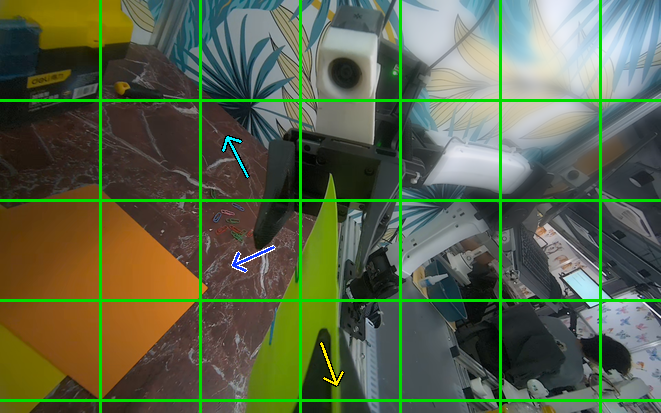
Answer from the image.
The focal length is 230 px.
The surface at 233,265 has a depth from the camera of 411 millimeters.
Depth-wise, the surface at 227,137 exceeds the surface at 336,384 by 550 millimeters.
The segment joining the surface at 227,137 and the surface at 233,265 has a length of 352 millimeters.
